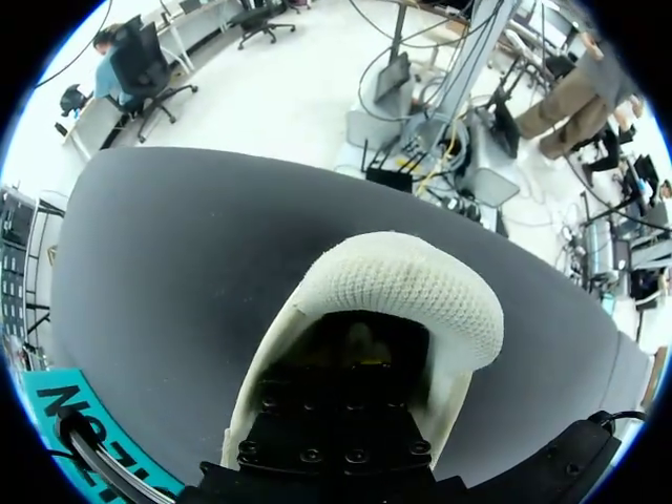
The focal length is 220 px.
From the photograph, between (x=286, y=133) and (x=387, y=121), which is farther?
(x=286, y=133)

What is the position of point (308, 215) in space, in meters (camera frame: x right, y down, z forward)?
(-0.021, -0.031, 0.161)

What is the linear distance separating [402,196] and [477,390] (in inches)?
6.73

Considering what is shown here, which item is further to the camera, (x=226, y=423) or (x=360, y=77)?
(x=360, y=77)

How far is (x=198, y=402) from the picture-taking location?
0.132m

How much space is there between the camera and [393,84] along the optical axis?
59.2 centimetres

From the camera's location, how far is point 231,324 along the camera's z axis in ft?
0.479

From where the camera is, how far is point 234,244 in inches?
6.23

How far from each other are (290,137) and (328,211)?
3.733ft

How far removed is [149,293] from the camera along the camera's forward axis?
15.2cm

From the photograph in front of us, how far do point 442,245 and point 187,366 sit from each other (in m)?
0.230

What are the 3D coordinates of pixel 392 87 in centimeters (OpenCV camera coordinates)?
(19.7, -60.3, 59.9)

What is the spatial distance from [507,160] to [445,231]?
2.917 ft

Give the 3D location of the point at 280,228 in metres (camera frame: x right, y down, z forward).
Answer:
(-0.041, -0.022, 0.160)

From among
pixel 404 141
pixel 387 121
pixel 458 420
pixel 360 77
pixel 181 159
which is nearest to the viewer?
pixel 458 420

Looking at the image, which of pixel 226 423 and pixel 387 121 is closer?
pixel 226 423

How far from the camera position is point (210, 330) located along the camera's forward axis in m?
0.145

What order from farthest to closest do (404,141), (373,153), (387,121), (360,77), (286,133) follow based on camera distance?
(360,77) > (286,133) > (373,153) > (404,141) > (387,121)

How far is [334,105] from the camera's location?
112.3 centimetres

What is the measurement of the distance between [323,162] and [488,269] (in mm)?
1019

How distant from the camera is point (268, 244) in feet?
0.516

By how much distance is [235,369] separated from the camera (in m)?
0.139

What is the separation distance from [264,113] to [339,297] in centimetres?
148.5
